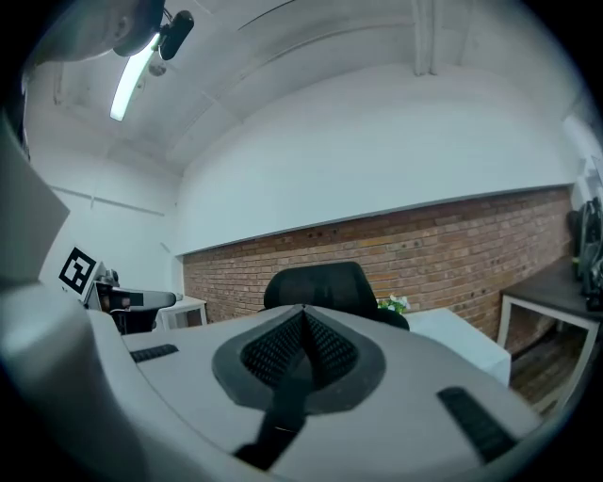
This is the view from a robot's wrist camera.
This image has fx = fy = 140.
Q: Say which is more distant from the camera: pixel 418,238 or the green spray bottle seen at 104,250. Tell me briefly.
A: There isn't a green spray bottle in this view.
Q: Is the camera closer to pixel 243,156 than to the chair seen at 320,287? Return a boolean.
A: false
